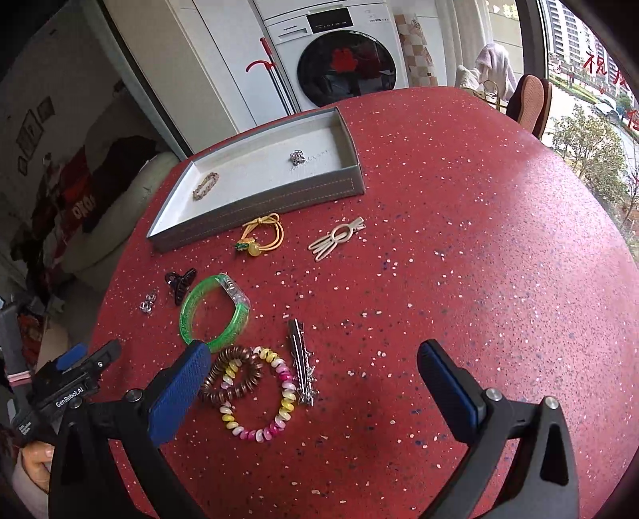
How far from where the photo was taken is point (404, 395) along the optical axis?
0.13 metres

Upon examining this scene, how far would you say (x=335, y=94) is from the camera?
39.75 inches

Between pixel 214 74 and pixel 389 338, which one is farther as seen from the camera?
pixel 214 74

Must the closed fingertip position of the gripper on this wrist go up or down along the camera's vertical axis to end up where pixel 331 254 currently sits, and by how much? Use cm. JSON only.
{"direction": "up", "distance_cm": 5.2}

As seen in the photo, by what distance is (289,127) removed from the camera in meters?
0.37

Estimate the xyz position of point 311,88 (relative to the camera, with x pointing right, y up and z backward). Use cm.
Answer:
(-0.5, 93.0, -98.0)

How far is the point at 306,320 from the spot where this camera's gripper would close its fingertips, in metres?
0.06

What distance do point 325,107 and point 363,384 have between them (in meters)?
0.52

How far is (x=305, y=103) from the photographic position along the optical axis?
1057 millimetres

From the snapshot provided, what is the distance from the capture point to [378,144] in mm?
295

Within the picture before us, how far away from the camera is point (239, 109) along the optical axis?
0.97 metres

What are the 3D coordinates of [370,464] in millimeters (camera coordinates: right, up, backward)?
(35, -118, -114)

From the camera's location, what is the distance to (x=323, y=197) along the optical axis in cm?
24.7

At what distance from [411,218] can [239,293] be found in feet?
0.55

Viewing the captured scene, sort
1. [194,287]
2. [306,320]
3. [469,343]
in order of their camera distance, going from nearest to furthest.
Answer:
[469,343] → [306,320] → [194,287]

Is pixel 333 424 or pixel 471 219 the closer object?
pixel 333 424

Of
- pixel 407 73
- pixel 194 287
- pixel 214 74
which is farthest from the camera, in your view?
pixel 407 73

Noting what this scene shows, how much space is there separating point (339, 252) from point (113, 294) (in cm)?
38.3

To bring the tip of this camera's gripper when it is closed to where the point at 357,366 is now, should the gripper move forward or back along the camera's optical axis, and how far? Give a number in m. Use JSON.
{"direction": "forward", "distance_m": 0.025}

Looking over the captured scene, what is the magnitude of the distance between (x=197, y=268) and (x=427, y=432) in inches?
10.73

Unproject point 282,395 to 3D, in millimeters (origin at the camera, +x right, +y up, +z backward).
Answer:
(-22, -86, -158)

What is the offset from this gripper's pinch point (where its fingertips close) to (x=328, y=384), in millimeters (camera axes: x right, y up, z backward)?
(10, -38, -24)

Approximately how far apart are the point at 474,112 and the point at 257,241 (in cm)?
42.7

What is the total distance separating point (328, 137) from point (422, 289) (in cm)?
28.5

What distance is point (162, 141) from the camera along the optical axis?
3.544 feet

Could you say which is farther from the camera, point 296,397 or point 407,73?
point 407,73

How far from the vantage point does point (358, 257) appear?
0.20 metres
